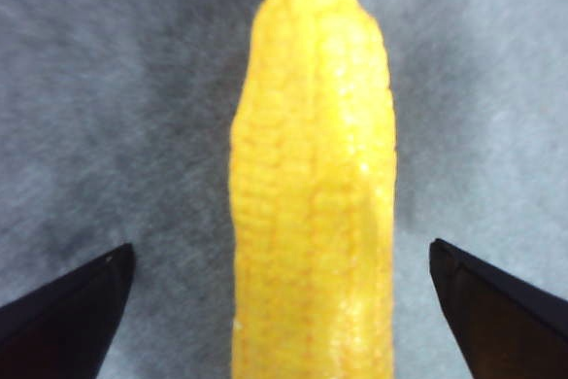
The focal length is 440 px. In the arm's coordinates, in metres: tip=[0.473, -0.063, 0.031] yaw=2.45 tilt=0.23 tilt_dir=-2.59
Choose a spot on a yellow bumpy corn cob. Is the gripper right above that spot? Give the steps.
Yellow bumpy corn cob: pixel (313, 158)
Where the gripper would land: (282, 255)
Gap right in the image ≈ 0.006 m
Gap up in the image ≈ 0.032 m
Image right, in the arm's axes = (cos(yaw), sin(yaw)) = (cos(2.45), sin(2.45)) = (-0.770, 0.638)
Image up, in the arm's axes = (-sin(yaw), cos(yaw)) = (-0.638, -0.770)
Move = gap right × image right + gap up × image up = 0.006 × (-0.770, 0.638) + 0.032 × (-0.638, -0.770) = (-0.025, -0.021) m
Target = tip + move = (0.473, -0.063) + (-0.025, -0.021) = (0.448, -0.084) m
Distance to move = √((-0.025)² + (-0.021)²) = 0.033 m
Lined up (within 0.02 m)? 0.033 ≥ 0.02, so no
